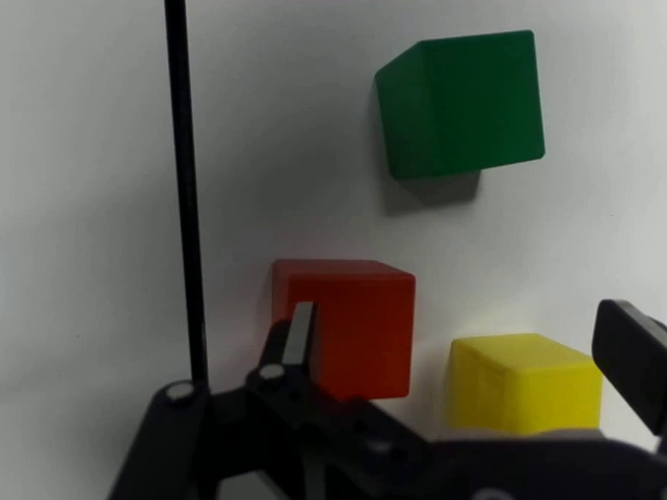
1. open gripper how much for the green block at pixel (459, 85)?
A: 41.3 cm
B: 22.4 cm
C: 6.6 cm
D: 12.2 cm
C
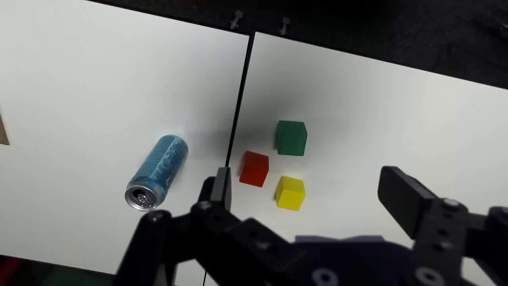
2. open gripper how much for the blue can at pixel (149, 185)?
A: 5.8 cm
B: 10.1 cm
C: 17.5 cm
A
